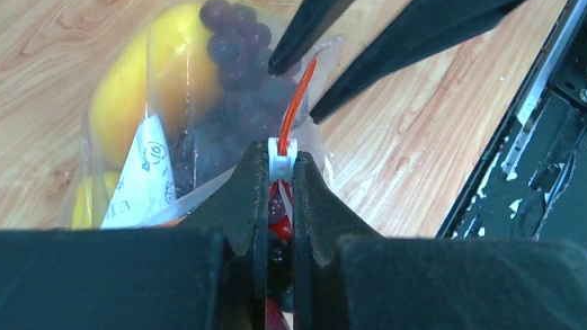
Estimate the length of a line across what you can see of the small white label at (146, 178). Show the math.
Real size ≈ 2.3 cm
Opposite edges: (123, 169), (173, 189)
Size in the image = √((173 − 123)² + (189 − 169)²) = 54 px
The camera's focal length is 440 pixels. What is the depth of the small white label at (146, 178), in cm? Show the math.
Depth = focal length × real size ÷ size in the image = 440 × 2.3 ÷ 54 = 18.7 cm
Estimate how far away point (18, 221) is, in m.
0.328
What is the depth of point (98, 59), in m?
0.377
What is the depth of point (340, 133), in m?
0.389
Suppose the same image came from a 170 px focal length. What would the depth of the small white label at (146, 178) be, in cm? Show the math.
Depth = focal length × real size ÷ size in the image = 170 × 2.3 ÷ 54 = 7.2 cm
